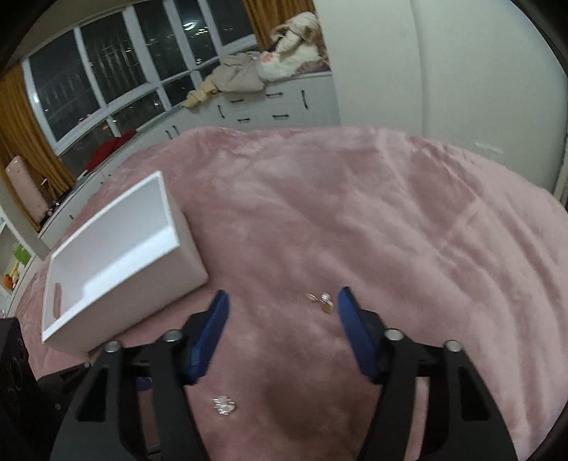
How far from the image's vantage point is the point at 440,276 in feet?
0.535

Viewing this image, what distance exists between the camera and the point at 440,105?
600 millimetres

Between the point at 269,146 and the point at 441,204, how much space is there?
0.376 metres

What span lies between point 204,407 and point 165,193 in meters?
0.258

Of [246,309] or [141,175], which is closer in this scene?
[246,309]

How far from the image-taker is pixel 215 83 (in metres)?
1.307

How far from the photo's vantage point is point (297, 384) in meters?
0.156

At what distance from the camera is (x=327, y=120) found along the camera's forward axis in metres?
1.231

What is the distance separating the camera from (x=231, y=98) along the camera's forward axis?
4.650ft

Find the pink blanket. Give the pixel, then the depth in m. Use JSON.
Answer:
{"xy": [355, 212], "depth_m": 0.241}

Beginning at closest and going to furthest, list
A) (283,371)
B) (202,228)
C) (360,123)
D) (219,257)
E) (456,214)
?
1. (283,371)
2. (456,214)
3. (219,257)
4. (202,228)
5. (360,123)

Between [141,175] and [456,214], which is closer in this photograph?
[456,214]

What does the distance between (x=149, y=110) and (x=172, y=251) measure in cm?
251.2

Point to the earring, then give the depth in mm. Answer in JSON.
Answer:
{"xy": [322, 301], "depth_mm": 199}

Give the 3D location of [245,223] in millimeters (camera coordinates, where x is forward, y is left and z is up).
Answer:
(302, 54, 16)

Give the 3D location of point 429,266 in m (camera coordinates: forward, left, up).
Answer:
(0.173, -0.139, -0.030)

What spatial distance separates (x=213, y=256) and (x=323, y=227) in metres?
0.151

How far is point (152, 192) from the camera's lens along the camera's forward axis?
0.301m

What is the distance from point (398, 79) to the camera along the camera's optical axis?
23.52 inches
